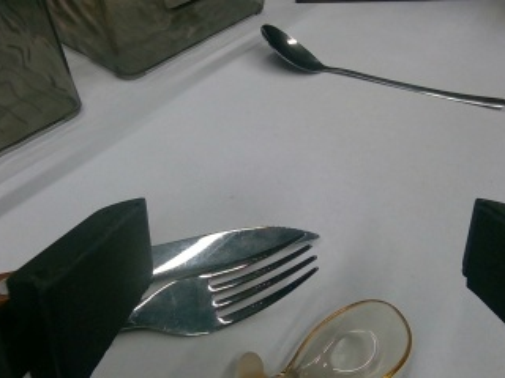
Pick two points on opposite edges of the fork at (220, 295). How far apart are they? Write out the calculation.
Actual span ≈ 2.1 cm
Edge pixels: (214, 272), (228, 325)
Apparent span = √((228 − 214)² + (325 − 272)²) = 55 px
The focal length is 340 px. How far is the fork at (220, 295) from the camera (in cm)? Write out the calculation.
Distance from the camera = focal length × actual span / apparent span = 340 × 2.1 / 55 = 13.0 cm
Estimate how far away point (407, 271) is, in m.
0.153
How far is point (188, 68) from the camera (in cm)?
22.8
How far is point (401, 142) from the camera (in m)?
0.209
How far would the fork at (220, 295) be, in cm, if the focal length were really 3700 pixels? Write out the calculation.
Distance from the camera = focal length × actual span / apparent span = 3700 × 2.1 / 55 = 141.3 cm
